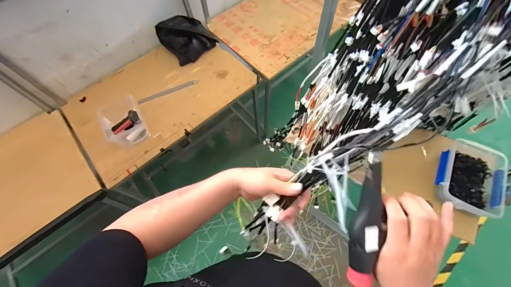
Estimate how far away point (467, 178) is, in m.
0.770
